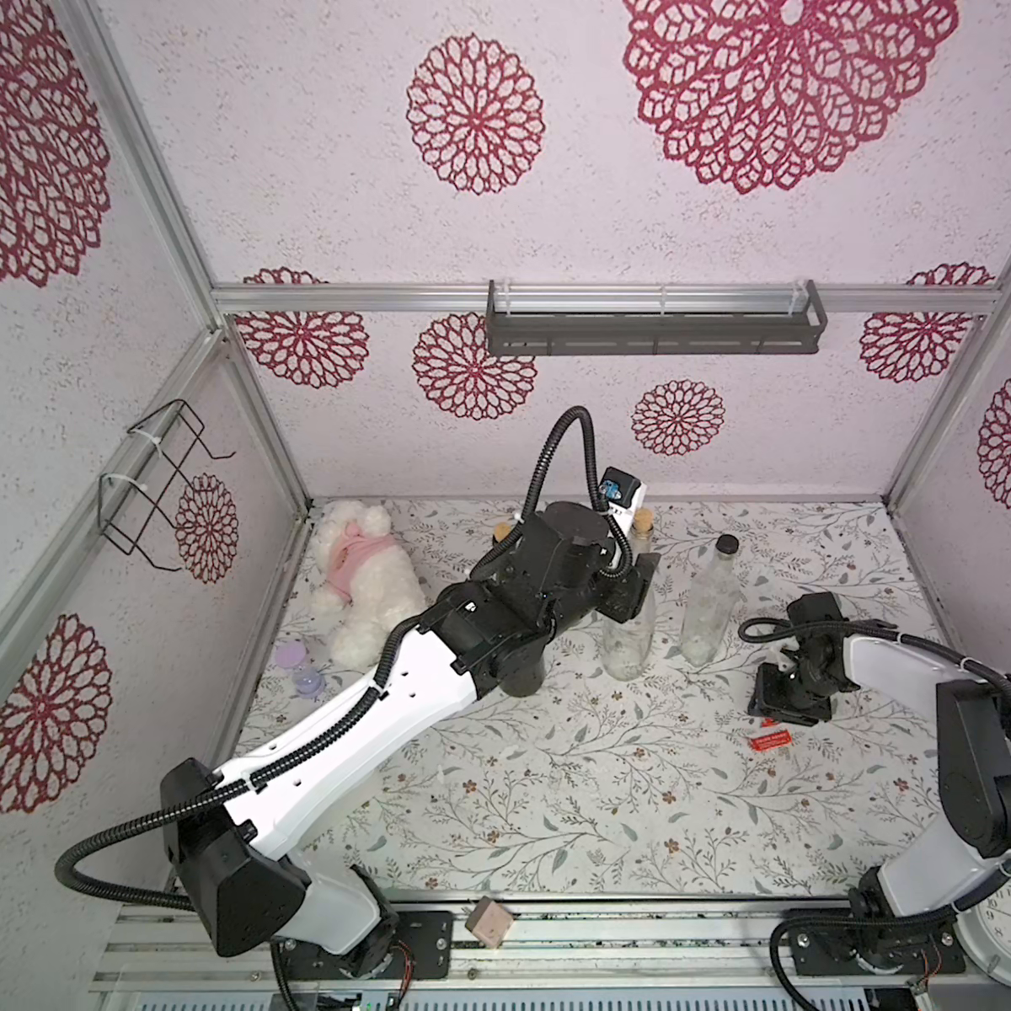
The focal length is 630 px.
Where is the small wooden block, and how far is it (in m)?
(490, 922), 0.754 m
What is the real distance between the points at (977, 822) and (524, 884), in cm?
53.4
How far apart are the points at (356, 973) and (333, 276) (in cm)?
90.9
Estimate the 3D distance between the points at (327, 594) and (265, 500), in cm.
26.6
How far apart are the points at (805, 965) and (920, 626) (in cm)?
58.1
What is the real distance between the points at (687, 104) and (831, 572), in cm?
75.8
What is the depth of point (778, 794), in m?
0.874
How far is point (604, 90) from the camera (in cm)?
76.0
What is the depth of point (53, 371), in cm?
67.9
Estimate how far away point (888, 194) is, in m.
0.858
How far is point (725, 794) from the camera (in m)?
0.876
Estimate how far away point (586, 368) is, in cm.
106.6
